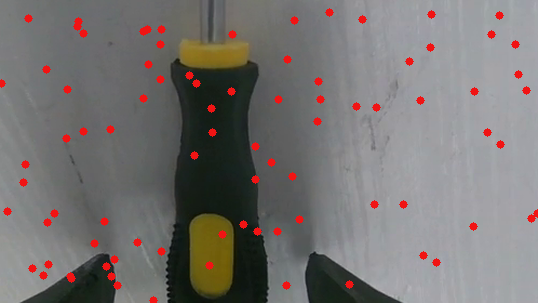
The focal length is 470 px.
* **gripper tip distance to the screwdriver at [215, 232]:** 3 cm
